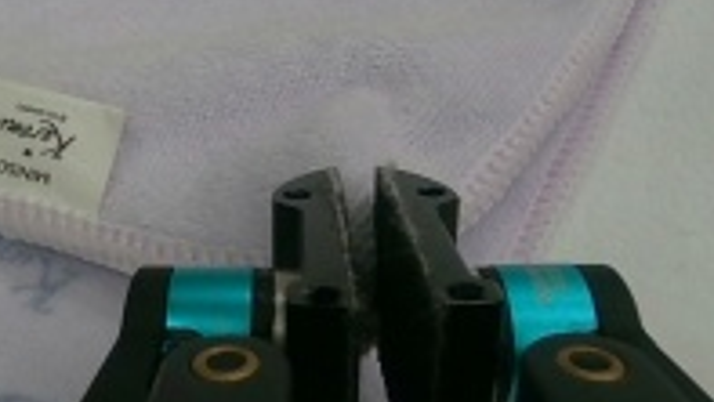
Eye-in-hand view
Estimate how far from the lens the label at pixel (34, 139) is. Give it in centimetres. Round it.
It's roughly 13 cm from the lens.

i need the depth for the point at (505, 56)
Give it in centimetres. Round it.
16 cm from the camera.

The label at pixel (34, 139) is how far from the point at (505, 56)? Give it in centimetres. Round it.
My estimate is 9 cm.

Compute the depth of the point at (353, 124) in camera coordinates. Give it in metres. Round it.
Roughly 0.13 m from the viewpoint.

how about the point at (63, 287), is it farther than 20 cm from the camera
No

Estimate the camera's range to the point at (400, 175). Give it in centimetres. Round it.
The depth is 11 cm.

